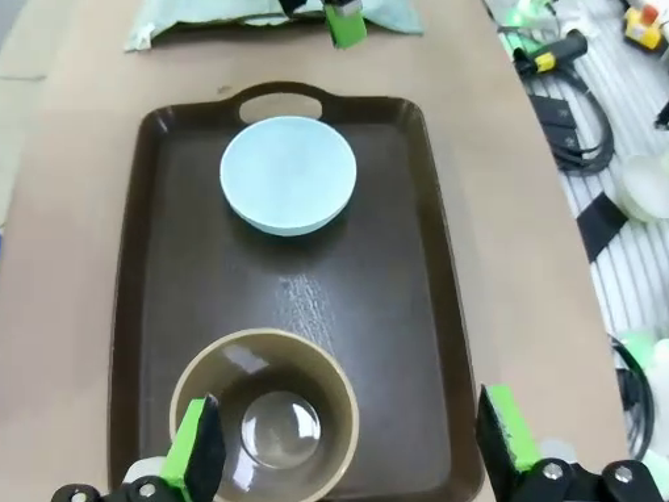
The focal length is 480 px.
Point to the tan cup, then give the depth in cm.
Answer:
(266, 417), 35.1 cm

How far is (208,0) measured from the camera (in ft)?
1.821

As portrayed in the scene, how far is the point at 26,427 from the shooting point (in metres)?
0.335

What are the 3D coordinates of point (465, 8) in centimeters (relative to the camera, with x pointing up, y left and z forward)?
(33.9, -18.6, 59.2)

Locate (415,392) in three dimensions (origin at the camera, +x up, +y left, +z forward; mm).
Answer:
(-115, -66, 372)

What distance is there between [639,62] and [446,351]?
2.747 feet

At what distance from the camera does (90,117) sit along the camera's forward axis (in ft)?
1.559

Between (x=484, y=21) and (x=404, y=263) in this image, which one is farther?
(x=484, y=21)

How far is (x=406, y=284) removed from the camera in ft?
1.351

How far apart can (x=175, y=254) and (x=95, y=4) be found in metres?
0.446

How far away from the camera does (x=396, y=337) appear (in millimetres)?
392

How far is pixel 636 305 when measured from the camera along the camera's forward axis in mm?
572

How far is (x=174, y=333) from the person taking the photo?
14.96 inches

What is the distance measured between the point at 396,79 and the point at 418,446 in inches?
15.29

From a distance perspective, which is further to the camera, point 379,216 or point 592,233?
point 592,233

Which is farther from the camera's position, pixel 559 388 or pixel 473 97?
pixel 473 97

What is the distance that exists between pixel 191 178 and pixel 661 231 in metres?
0.681

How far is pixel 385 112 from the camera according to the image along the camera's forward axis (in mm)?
479
